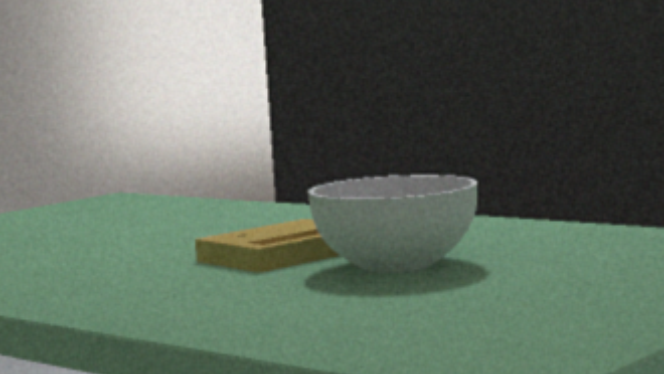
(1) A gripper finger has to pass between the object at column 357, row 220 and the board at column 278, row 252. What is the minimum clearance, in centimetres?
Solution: 2.3
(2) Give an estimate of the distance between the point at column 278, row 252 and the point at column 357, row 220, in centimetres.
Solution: 11.0
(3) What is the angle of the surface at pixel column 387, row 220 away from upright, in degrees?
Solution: 9
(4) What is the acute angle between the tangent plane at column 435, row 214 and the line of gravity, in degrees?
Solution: 8
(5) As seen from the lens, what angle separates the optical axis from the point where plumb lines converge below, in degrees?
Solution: 83
